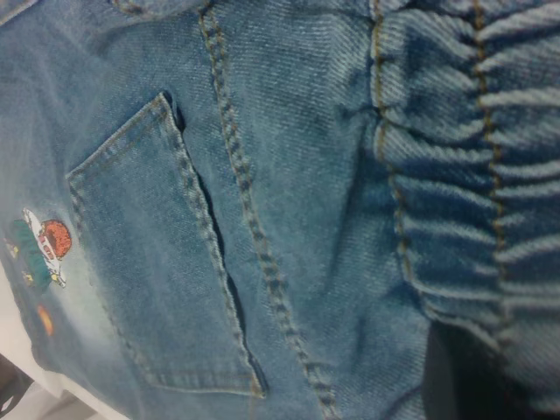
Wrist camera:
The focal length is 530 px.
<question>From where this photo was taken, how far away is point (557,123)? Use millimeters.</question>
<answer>It's 108mm away.</answer>
